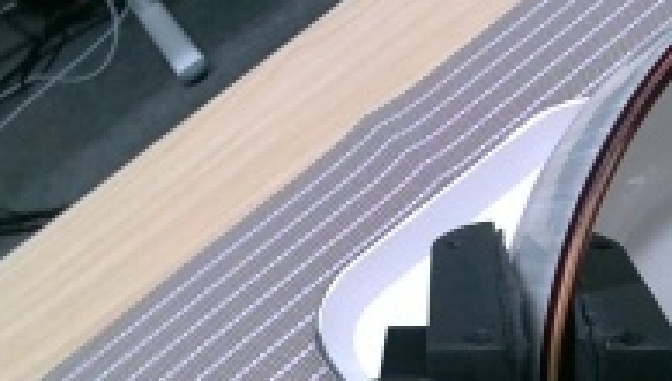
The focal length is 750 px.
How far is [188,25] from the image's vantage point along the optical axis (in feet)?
6.240

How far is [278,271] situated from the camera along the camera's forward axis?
333 millimetres

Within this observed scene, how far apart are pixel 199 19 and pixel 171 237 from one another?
160.1cm

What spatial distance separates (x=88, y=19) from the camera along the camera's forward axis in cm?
212.2

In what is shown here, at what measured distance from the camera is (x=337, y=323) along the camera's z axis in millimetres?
284

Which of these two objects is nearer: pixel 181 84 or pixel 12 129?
pixel 181 84

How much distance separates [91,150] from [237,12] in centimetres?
45.8

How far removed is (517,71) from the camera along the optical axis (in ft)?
1.150

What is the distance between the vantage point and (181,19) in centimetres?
193.8

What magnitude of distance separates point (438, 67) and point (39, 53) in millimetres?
1932

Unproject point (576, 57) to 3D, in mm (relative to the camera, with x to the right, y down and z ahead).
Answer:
(111, -61, 338)

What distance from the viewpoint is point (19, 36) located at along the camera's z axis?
216.2 centimetres

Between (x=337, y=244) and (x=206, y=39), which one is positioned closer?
(x=337, y=244)

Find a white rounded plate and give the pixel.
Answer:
[400, 313]

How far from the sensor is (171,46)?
1.792 m

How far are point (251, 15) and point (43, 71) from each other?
0.590 meters

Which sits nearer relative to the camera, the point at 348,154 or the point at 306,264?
the point at 306,264

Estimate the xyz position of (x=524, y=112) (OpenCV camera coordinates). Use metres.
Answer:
(0.084, -0.035, 0.330)
